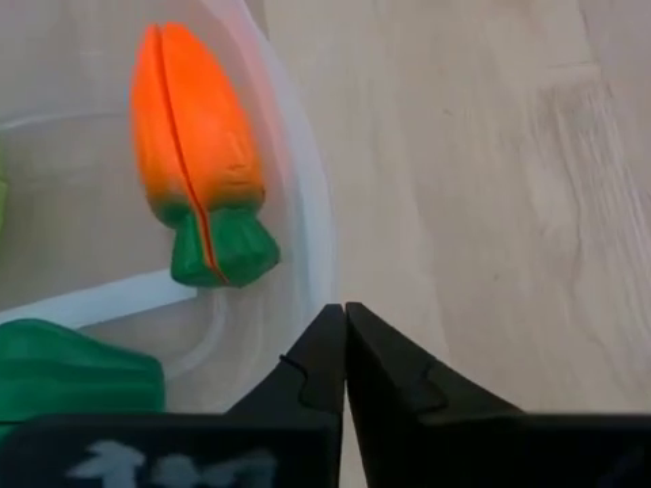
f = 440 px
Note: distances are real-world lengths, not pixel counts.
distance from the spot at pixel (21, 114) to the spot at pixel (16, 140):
11 millimetres
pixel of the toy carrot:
(197, 136)
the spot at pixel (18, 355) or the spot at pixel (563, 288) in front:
the spot at pixel (18, 355)
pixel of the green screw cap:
not in the image
